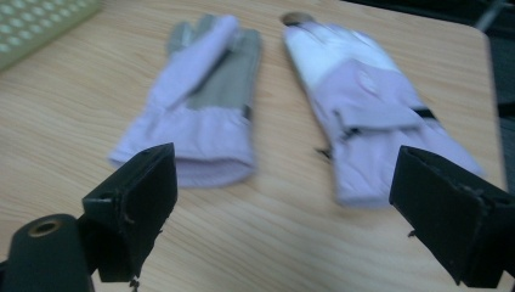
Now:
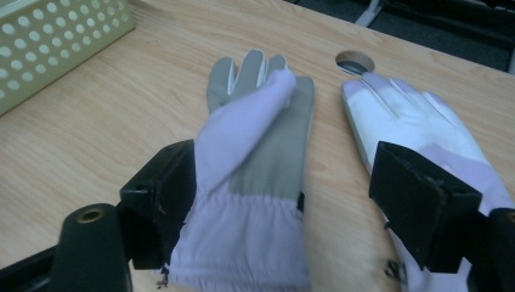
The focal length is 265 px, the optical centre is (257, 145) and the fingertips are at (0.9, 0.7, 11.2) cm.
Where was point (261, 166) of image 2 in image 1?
[212, 90]
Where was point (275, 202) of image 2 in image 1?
[223, 111]
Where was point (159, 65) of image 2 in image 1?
[125, 35]
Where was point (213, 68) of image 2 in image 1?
[171, 30]
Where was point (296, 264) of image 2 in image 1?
[241, 147]
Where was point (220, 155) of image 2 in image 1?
[177, 83]
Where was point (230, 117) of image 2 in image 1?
[184, 57]
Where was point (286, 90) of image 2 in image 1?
[229, 29]
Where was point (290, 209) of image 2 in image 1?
[236, 115]
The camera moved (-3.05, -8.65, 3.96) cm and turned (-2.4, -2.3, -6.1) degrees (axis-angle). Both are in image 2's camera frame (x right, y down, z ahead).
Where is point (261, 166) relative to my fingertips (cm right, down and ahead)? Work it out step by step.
Match in image 1: (212, 90)
Lens distortion: small
Corrected for the turn = (212, 90) rotated by (2.4, 2.3, 6.1) degrees = (229, 75)
Shift in y = 75 - 166 = -91 px
Pixels from centre = 75 - 145 = -70 px
Depth = (focal length * move down - pixels from centre * move ahead) / shift = (265 * (-8.65) - (-70) * 3.96) / (-91) = (-2292.25 - (-277.2)) / (-91) = -2015.05 / (-91) = 22.1 cm
Right of the camera = (x - centre x) * depth / focal length = (261 - 257) * 22.1 / 265 = 0.3 cm
Down from the camera = (y - centre y) * depth / focal length = (166 - 145) * 22.1 / 265 = 1.8 cm
Offset = (right, down, depth) - fingertips = (0.3, 1.8, 22.1) - (0.9, 0.7, 11.2) = (-0.6, 1.1, 10.9) cm
Would closing now pinch that exact spot? no
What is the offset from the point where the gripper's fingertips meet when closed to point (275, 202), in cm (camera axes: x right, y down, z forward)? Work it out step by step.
Match in image 1: (223, 111)
Lens distortion: small
Corrected for the turn = (223, 111) rotated by (2.4, 2.3, 6.1) degrees = (238, 97)
Shift in y = 97 - 202 = -105 px
Pixels from centre = 97 - 145 = -48 px
Depth = (focal length * move down - pixels from centre * move ahead) / shift = (265 * (-8.65) - (-48) * 3.96) / (-105) = (-2292.25 - (-190.08)) / (-105) = -2102.17 / (-105) = 20.0 cm
Right of the camera = (x - centre x) * depth / focal length = (275 - 257) * 20.0 / 265 = 1.4 cm
Down from the camera = (y - centre y) * depth / focal length = (202 - 145) * 20.0 / 265 = 4.3 cm
Offset = (right, down, depth) - fingertips = (1.4, 4.3, 20.0) - (0.9, 0.7, 11.2) = (0.5, 3.6, 8.8) cm
Would closing now pinch that exact spot? no
